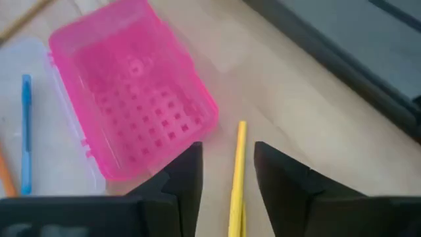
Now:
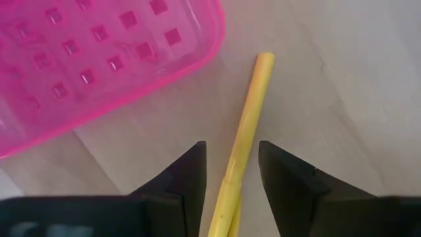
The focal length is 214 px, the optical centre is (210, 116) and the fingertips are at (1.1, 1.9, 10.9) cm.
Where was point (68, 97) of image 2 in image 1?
[148, 154]
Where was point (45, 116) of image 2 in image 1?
[137, 164]
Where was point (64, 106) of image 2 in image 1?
[146, 158]
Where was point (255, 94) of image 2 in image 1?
[241, 140]
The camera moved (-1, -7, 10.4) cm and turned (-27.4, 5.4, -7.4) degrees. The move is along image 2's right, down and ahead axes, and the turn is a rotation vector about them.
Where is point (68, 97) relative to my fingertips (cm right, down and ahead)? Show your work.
Match in image 1: (148, 154)
Lens distortion: small
Corrected for the turn = (148, 154) rotated by (27.4, -5.4, 7.4) degrees = (124, 38)
Parallax in y = 38 - 97 = -59 px
Pixels from centre = 38 - 116 = -78 px
Depth = (focal length * move down - pixels from centre * move ahead) / parallax = (214 * (-7) - (-78) * 10.4) / (-59) = (-1498 - (-811.2)) / (-59) = -686.8 / (-59) = 11.6 cm
Right of the camera = (x - centre x) * depth / focal length = (68 - 210) * 11.6 / 214 = -7.7 cm
Down from the camera = (y - centre y) * depth / focal length = (97 - 116) * 11.6 / 214 = -1.0 cm
Offset = (right, down, depth) - fingertips = (-7.7, -1.0, 11.6) - (1.1, 1.9, 10.9) = (-8.8, -2.9, 0.7) cm
Would closing now pinch that exact spot? no
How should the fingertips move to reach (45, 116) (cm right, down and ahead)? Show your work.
Match in image 1: (137, 164)
Lens distortion: small
Corrected for the turn = (137, 164) rotated by (27.4, -5.4, 7.4) degrees = (113, 48)
Parallax in x = 113 - 45 = 68 px
Pixels from centre = 113 - 210 = -97 px
Depth = (focal length * move right - pixels from centre * move ahead) / parallax = (214 * (-1) - (-97) * 10.4) / 68 = (-214 - (-1008.8)) / 68 = 794.8 / 68 = 11.7 cm
Right of the camera = (x - centre x) * depth / focal length = (45 - 210) * 11.7 / 214 = -9.0 cm
Down from the camera = (y - centre y) * depth / focal length = (116 - 116) * 11.7 / 214 = 0.0 cm
Offset = (right, down, depth) - fingertips = (-9.0, 0.0, 11.7) - (1.1, 1.9, 10.9) = (-10.1, -1.9, 0.8) cm
Would closing now pinch that exact spot? no
